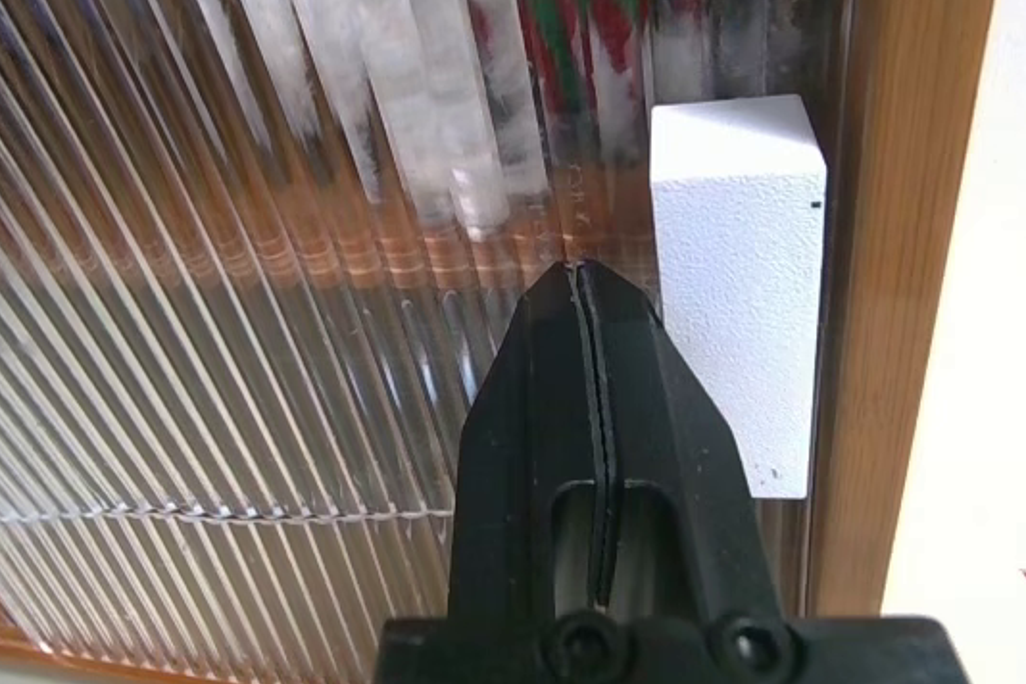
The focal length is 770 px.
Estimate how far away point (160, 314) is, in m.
0.129
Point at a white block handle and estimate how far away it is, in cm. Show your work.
Pixel: (740, 289)
Edge pixels: (661, 297), (821, 297)
Span in pixels = 821 - 661 = 160 px
True span: about 1.8 cm
Distance = focal length * true span / span in pixels = 770 * 1.8 / 160 = 8.7 cm
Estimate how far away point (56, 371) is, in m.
0.141
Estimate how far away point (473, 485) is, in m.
0.071
